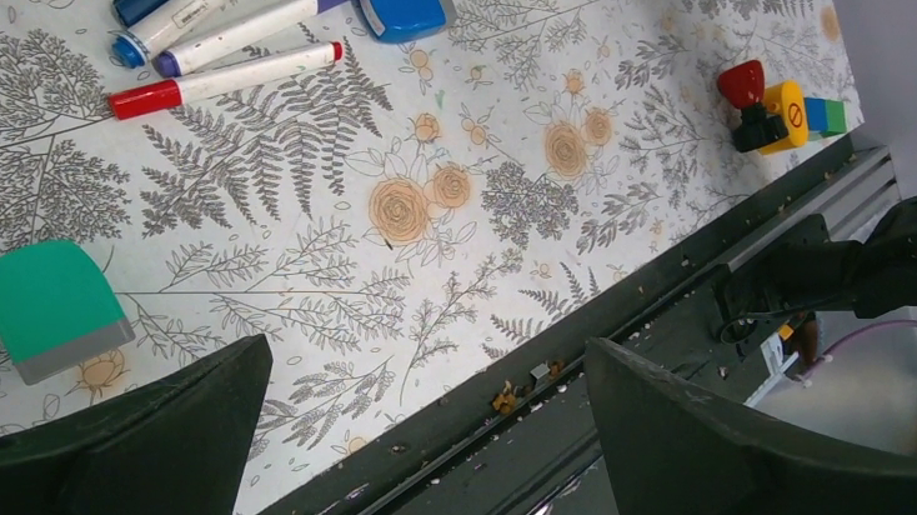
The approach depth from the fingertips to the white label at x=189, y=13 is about 0.184 m.
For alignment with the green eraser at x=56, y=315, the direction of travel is left.
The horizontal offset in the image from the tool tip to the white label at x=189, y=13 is 0.116 m left.
